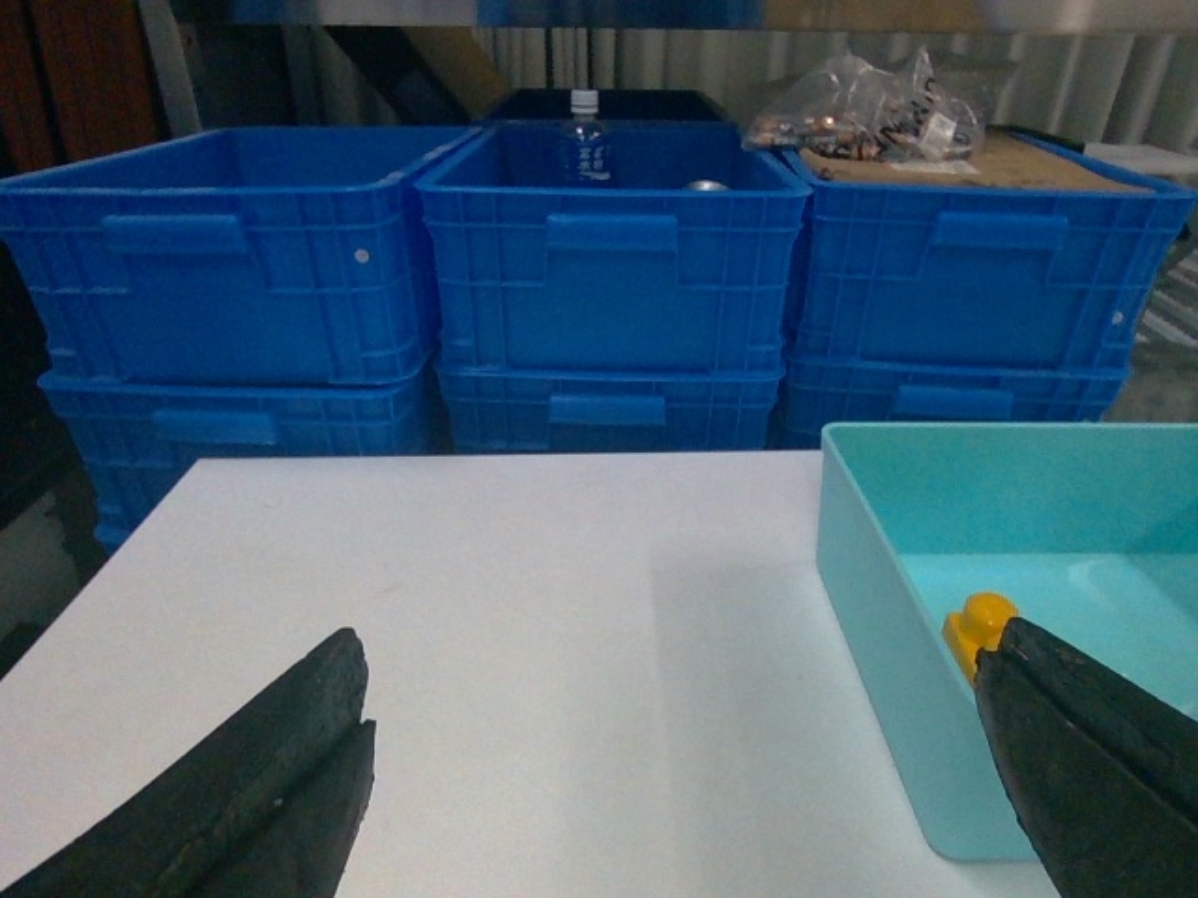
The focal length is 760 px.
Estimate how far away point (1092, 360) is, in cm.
68.5
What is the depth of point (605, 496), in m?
0.589
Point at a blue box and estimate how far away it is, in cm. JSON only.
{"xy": [642, 275], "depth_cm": 62.1}
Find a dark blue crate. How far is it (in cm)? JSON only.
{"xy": [500, 410], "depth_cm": 68.8}
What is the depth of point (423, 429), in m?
0.686
